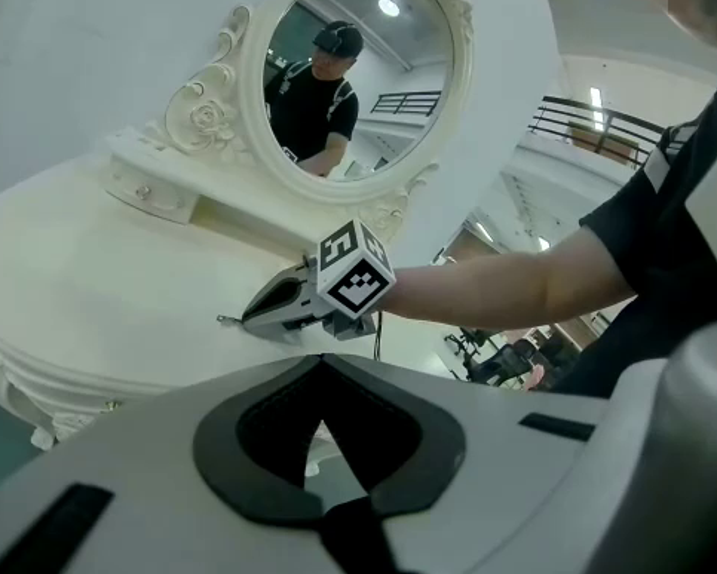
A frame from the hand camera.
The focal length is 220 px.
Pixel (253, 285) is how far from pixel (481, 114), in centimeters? 79.1 cm
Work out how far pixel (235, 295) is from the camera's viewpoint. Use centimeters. 30.8 cm
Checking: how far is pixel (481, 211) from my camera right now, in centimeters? 374.0 cm
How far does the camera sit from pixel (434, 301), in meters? 0.288 m
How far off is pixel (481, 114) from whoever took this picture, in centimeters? 54.5 cm
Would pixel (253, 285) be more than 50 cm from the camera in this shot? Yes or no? no
